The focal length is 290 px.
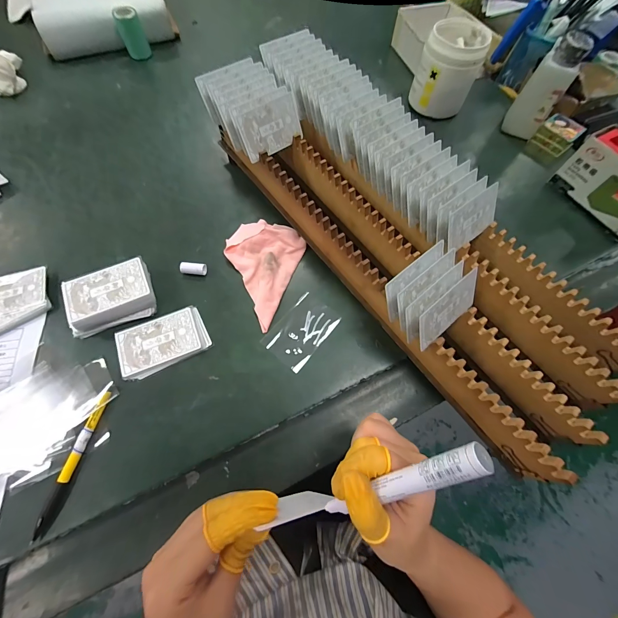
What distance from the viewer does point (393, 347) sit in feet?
1.12

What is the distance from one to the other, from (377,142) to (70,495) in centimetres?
48.5

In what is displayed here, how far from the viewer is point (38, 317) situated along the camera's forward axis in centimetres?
33.9

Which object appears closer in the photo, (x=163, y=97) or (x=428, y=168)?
(x=428, y=168)

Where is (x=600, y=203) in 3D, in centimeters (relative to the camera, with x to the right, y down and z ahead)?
(41.1, -14.9, 40.2)

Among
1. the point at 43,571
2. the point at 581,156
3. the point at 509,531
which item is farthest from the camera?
the point at 509,531

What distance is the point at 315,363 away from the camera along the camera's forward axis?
1.088 feet

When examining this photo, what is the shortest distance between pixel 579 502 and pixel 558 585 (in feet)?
0.80

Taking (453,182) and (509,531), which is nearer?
(453,182)

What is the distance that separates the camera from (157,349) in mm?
325

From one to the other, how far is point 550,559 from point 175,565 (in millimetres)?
1215

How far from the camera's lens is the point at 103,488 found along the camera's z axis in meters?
0.28

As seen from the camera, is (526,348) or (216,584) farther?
(526,348)

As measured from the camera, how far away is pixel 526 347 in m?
0.33

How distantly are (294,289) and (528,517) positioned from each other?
1.12 meters

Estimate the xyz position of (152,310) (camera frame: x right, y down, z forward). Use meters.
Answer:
(-0.187, 0.002, 0.345)

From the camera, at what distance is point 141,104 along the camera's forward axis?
1.614 feet

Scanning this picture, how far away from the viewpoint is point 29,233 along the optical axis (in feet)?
1.24

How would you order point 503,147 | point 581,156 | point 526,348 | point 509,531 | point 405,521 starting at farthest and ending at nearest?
point 509,531 > point 503,147 > point 581,156 > point 526,348 > point 405,521

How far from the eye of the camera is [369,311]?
13.92 inches

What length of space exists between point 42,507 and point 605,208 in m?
0.74

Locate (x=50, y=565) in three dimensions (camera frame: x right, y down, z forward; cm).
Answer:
(-23.0, 22.9, 25.9)

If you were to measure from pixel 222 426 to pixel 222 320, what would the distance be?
0.388ft
